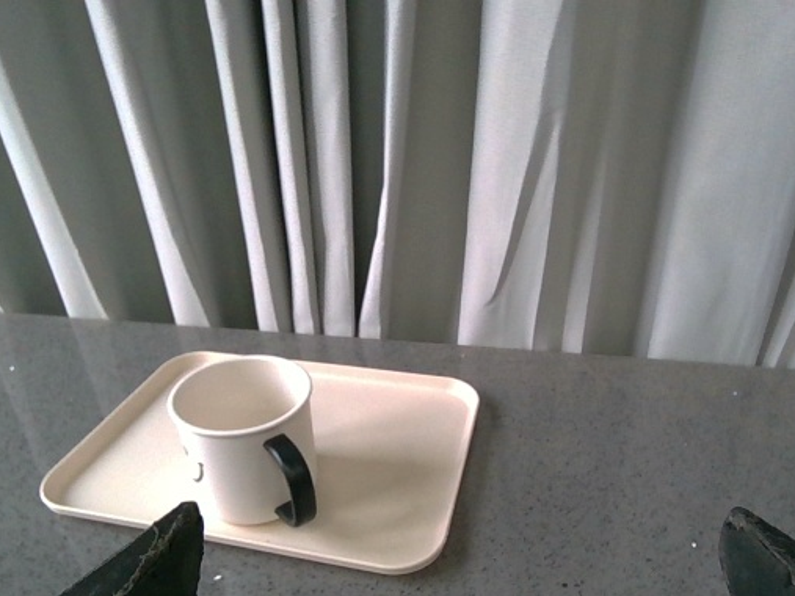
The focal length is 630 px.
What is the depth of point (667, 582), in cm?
38.5
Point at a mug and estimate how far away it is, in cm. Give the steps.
Pixel: (239, 411)
Edges: (237, 358), (247, 524)
Size in pixels = √((247 - 237)² + (524 - 358)²) = 166 px
Real size ≈ 11.8 cm
Distance from the camera = focal length × real size / size in pixels = 630 × 11.8 / 166 = 44.8 cm
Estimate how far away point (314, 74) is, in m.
0.52
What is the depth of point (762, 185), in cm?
48.9
